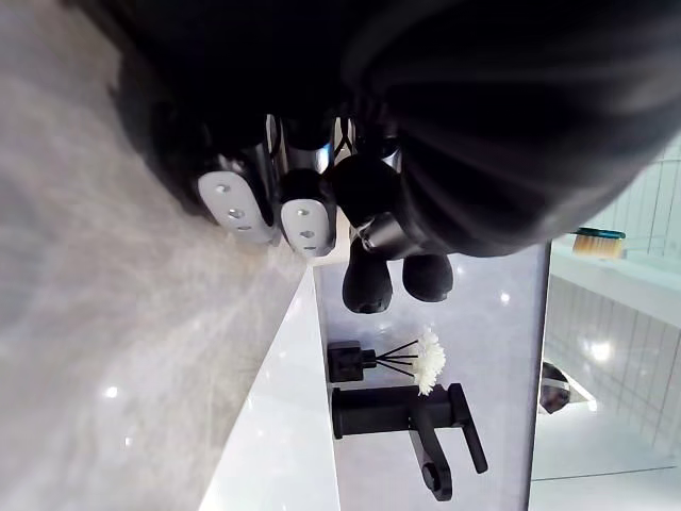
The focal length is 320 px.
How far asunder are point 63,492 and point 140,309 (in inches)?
1.35

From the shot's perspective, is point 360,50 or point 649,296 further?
point 649,296

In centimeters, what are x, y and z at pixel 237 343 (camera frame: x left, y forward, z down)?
(4.1, 11.6, 2.8)

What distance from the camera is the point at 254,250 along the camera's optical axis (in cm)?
13.3

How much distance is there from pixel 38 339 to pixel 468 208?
7.7 centimetres

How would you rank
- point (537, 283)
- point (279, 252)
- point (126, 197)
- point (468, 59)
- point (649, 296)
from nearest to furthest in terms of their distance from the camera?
point (468, 59)
point (126, 197)
point (279, 252)
point (537, 283)
point (649, 296)

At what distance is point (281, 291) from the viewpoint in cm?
18.3

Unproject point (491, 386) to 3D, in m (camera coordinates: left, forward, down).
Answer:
(-0.192, 0.440, 0.164)

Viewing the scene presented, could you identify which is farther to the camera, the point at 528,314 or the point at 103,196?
the point at 528,314

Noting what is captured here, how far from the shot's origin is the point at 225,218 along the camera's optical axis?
3.78 inches

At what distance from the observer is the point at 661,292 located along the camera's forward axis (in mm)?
1101

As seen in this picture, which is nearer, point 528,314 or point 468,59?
point 468,59

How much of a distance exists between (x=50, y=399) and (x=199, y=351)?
0.039m

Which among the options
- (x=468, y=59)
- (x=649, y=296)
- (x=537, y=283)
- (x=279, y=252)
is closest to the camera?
(x=468, y=59)

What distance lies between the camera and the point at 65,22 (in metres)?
0.050

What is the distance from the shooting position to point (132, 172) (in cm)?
7.0

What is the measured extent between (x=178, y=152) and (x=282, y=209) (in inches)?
1.13

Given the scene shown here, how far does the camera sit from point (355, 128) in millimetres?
93

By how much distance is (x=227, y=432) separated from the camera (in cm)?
11.0

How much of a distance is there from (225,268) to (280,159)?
0.134 feet

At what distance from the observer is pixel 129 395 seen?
6.8cm

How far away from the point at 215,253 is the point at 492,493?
57.8 centimetres

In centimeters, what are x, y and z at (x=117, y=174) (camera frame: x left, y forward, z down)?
(4.8, 6.5, -1.9)
